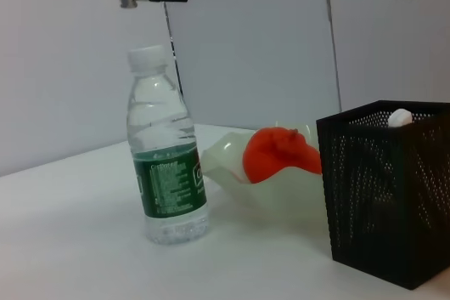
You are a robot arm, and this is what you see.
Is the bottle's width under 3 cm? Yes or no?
No
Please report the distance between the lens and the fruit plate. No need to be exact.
45 cm
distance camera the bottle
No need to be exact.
44 cm
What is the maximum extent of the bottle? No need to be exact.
17 cm
